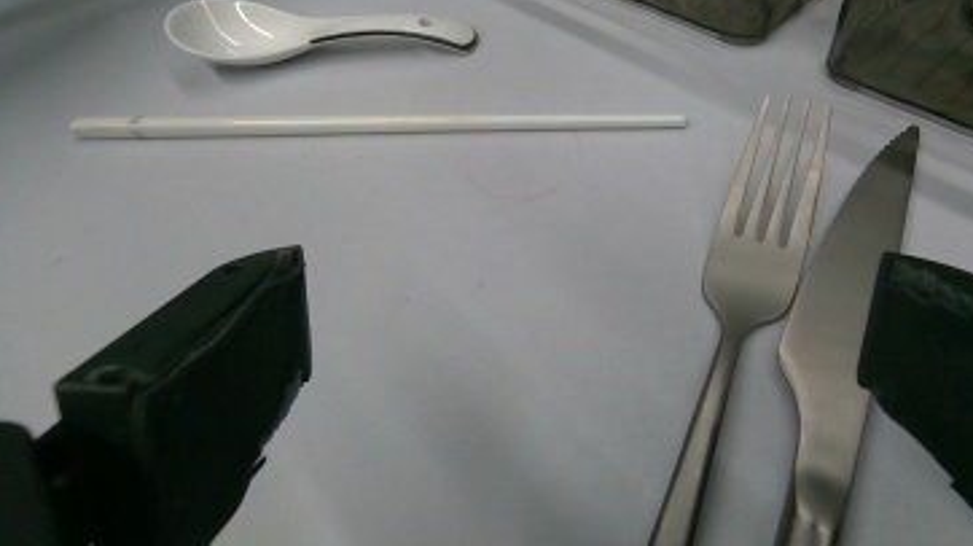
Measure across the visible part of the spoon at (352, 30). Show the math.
Real span ~ 13.3 cm
Endpoints: (167, 30), (474, 30)
Apparent span = 474 - 167 = 307 px
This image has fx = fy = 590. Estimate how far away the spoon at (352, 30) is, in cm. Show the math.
Depth = focal length * real span / apparent span = 590 * 13.3 / 307 = 25.6 cm
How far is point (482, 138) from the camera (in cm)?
20.5
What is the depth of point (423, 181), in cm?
19.7
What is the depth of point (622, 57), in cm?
22.2
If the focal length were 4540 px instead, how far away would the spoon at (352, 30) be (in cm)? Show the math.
Depth = focal length * real span / apparent span = 4540 * 13.3 / 307 = 196.7 cm
